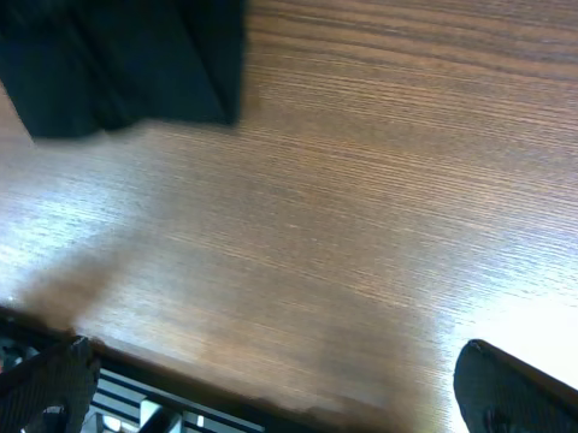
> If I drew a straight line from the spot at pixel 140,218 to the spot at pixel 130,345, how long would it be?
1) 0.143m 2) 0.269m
1
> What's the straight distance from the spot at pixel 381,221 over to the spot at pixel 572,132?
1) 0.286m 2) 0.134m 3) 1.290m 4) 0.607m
2
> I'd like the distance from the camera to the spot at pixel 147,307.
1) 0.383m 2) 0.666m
1
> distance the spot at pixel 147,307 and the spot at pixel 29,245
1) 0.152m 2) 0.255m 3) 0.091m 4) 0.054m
1
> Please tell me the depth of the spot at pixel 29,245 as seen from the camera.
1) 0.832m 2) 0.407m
2
